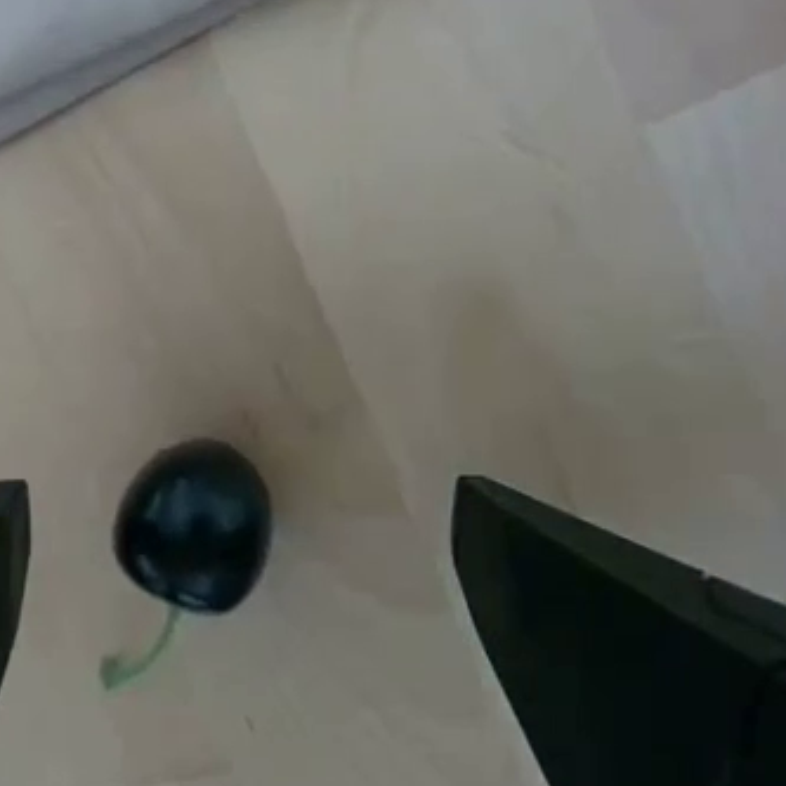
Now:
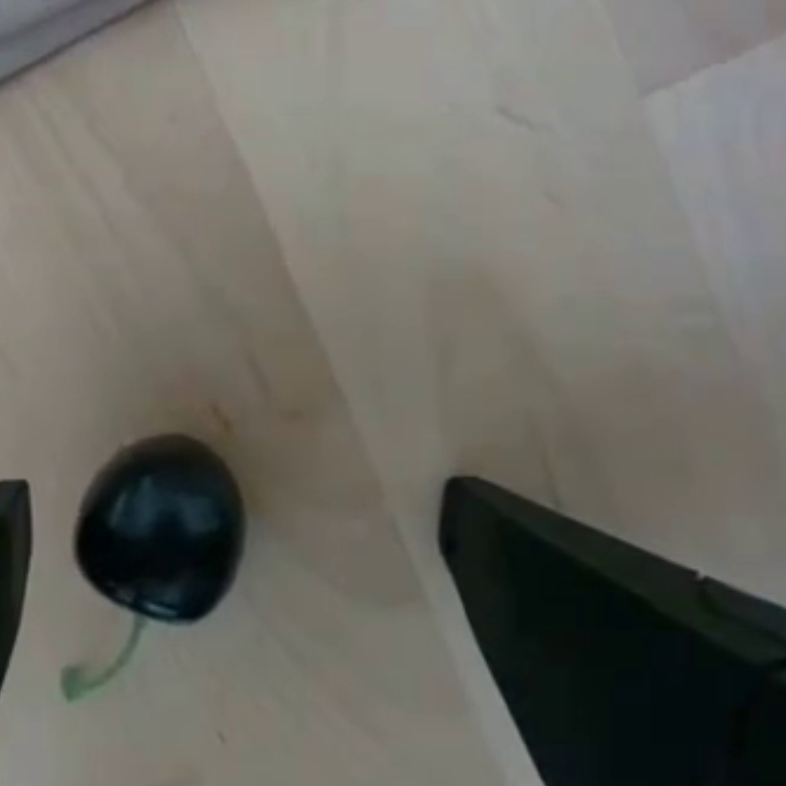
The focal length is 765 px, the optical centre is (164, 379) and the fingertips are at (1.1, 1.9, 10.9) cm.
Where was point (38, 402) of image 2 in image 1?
[83, 409]
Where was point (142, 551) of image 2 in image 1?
[176, 547]
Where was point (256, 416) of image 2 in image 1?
[282, 423]
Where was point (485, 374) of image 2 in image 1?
[494, 382]
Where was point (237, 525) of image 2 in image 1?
[264, 523]
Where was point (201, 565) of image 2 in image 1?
[229, 559]
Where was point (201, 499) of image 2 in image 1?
[232, 499]
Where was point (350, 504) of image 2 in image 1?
[369, 504]
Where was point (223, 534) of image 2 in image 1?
[250, 531]
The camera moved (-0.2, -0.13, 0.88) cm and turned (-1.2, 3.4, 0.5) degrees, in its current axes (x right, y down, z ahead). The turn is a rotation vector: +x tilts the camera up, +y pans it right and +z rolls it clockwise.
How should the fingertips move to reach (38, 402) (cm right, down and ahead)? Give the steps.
Match in image 1: (83, 409)
Lens distortion: small
Without the rotation = (83, 409) rotated by (1.2, -3.4, -0.5) degrees = (37, 394)
Shift in y = 394 - 402 = -8 px, too small to triangulate
Depth by eye ≈ 11.3 cm
Right of the camera = (x - centre x) × depth / focal length = (38 - 164) × 11.3 / 765 = -1.9 cm
Down from the camera = (y - centre y) × depth / focal length = (402 - 379) × 11.3 / 765 = 0.3 cm
From the fingertips = (right, down, depth) - fingertips = (-1.9, 0.3, 11.3) - (1.1, 1.9, 10.9) = (-3.0, -1.6, 0.4) cm
If I closed now, would that point be between the fingertips? maybe
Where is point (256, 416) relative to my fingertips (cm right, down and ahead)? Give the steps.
Match in image 1: (282, 423)
Lens distortion: small
Without the rotation = (282, 423) rotated by (1.2, -3.4, -0.5) degrees = (236, 406)
Shift in x = 236 - 256 = -20 px
Pixels from centre = 236 - 164 = 72 px
Depth = (focal length × move right - pixels from centre × move ahead) / shift = (765 × (-0.2) - 72 × 0.88) / (-20) = (-153 - 63.36) / (-20) = -216.36 / (-20) = 10.8 cm
Right of the camera = (x - centre x) × depth / focal length = (256 - 164) × 10.8 / 765 = 1.3 cm
Down from the camera = (y - centre y) × depth / focal length = (416 - 379) × 10.8 / 765 = 0.5 cm
From the fingertips = (right, down, depth) - fingertips = (1.3, 0.5, 10.8) - (1.1, 1.9, 10.9) = (0.2, -1.4, -0.1) cm
If I closed now, would that point be between the fingertips? maybe
